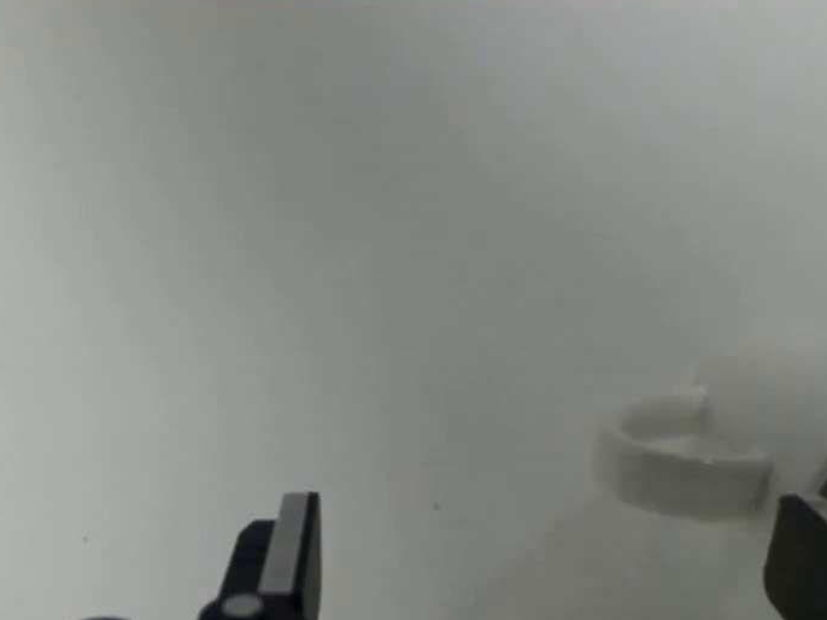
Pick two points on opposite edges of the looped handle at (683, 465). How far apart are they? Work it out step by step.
Physical size ≈ 4.4 cm
Opposite edges: (675, 516), (696, 388)
Apparent size = √((696 - 675)² + (516 - 388)²) = 130 px
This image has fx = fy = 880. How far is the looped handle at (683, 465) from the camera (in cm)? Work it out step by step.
Distance from the camera = focal length · physical size / apparent size = 880 · 4.4 / 130 = 29.8 cm
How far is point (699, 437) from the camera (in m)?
0.29
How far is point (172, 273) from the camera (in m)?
0.28
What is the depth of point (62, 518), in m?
0.31
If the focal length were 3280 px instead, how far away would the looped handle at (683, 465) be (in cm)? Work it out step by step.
Distance from the camera = focal length · physical size / apparent size = 3280 · 4.4 / 130 = 111.0 cm
